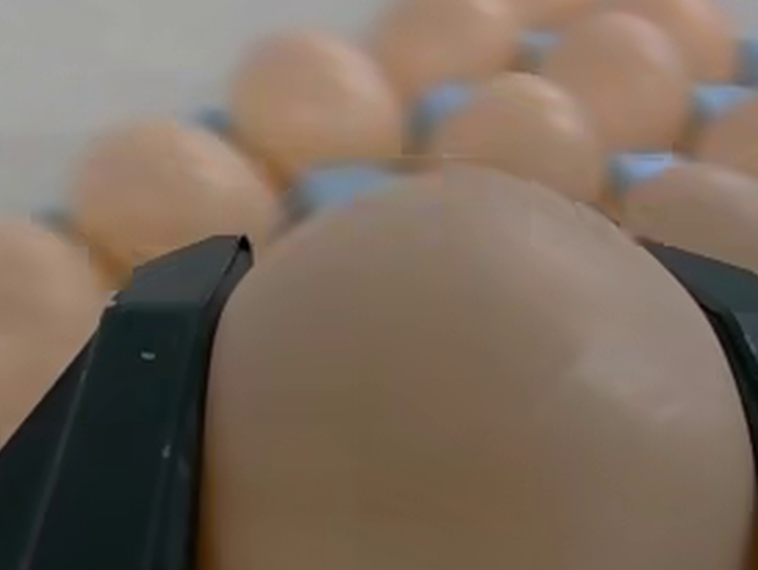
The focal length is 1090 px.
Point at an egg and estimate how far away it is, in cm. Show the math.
Pixel: (477, 507)
Endpoints: (206, 517), (756, 517)
Span in the image = 756 − 206 = 550 px
True span ≈ 3.4 cm
Depth = focal length × true span ÷ span in the image = 1090 × 3.4 ÷ 550 = 6.7 cm
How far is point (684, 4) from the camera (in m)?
0.288
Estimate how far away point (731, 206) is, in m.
0.204
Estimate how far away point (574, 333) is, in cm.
6.8
